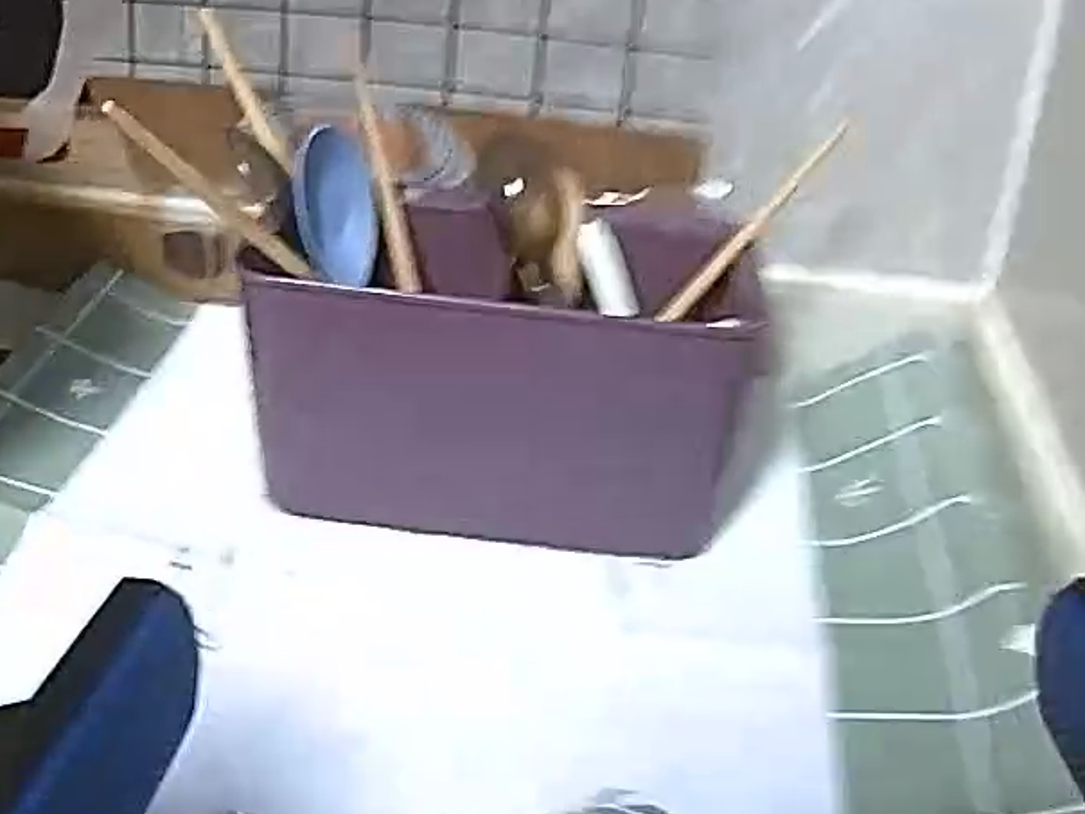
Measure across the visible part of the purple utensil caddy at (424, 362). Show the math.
True size ≈ 17.9 cm
Edge pixels: (248, 341), (746, 401)
Size in the image = √((746 − 248)² + (401 − 341)²) = 502 px
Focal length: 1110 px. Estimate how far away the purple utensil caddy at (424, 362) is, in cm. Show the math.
Distance = focal length × true size ÷ size in the image = 1110 × 17.9 ÷ 502 = 39.6 cm
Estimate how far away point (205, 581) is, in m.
0.37
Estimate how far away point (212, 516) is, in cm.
40.0
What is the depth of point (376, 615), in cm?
36.7
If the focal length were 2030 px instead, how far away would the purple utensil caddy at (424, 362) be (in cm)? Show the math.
Distance = focal length × true size ÷ size in the image = 2030 × 17.9 ÷ 502 = 72.4 cm
